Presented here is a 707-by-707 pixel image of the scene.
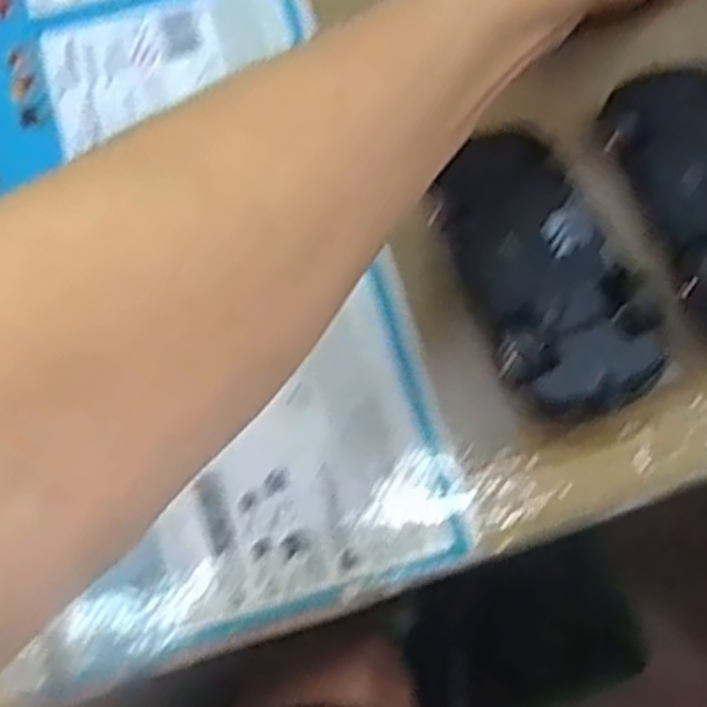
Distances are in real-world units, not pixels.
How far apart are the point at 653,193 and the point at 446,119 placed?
0.120 m

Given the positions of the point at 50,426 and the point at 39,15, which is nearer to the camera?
the point at 50,426

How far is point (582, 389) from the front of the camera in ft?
1.202

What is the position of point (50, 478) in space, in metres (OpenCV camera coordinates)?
(-0.065, 0.028, 0.230)

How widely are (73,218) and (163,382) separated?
41 mm

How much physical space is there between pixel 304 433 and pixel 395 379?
1.69 inches

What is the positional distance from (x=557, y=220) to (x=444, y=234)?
50 mm

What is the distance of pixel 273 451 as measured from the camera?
16.07 inches

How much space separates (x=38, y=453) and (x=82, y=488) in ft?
0.046

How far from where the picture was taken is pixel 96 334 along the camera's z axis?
234 mm

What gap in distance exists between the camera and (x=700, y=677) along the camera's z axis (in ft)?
3.355

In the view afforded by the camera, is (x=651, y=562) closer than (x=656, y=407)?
No

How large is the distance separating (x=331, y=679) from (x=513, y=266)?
357 mm

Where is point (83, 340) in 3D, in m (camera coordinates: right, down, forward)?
(-0.058, -0.002, 0.232)

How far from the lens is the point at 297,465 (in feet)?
1.329

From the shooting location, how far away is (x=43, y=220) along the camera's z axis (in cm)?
23.7

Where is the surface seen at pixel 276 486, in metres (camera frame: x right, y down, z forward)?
(-0.030, 0.054, 0.404)

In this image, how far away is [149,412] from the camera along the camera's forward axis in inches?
9.65

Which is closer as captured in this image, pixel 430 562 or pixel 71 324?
pixel 71 324

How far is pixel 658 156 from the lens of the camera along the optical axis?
1.333 ft

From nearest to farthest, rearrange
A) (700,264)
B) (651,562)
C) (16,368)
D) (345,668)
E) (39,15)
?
(16,368)
(700,264)
(39,15)
(345,668)
(651,562)

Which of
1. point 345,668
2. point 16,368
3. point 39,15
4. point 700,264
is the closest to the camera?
point 16,368

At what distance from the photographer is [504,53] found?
33.7 centimetres
